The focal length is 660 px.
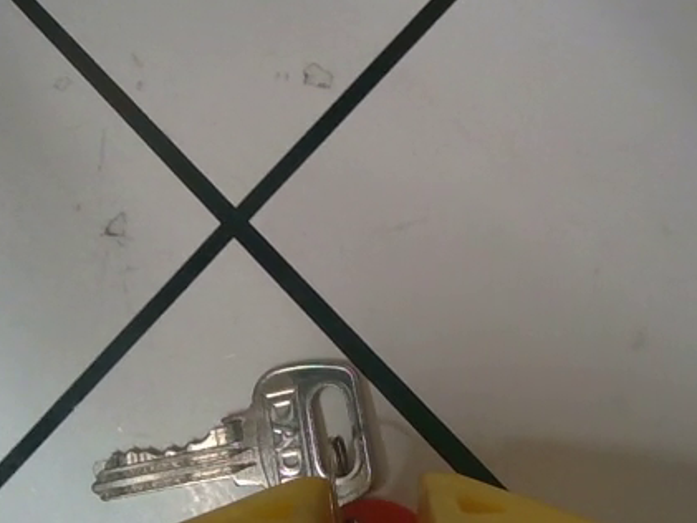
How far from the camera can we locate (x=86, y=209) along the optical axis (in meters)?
0.131

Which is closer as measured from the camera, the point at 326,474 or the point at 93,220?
the point at 326,474

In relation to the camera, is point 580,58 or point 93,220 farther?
point 93,220

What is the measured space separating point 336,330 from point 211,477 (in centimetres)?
3.4

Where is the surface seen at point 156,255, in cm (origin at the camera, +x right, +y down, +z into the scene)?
(-3.6, -0.1, 12.5)

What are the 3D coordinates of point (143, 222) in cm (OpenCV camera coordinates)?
(-4.0, -0.7, 12.7)

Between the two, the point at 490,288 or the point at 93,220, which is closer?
the point at 490,288

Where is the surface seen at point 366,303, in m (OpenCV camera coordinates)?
(0.003, 0.007, 0.112)

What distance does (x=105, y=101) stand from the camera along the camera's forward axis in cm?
13.4

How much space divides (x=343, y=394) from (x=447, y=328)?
21 millimetres

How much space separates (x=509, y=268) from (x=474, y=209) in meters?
0.012

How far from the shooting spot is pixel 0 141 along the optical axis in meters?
0.140

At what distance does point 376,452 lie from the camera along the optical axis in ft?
0.352

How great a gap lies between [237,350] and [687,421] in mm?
74

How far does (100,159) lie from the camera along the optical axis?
0.132 m

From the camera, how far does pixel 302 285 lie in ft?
0.380

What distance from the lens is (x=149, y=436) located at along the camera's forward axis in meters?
0.119

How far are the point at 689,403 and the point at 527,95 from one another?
5.6cm

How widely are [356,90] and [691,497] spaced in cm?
8.6

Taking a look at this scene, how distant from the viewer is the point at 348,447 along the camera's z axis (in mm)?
109

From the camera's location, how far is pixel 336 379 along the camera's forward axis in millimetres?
111
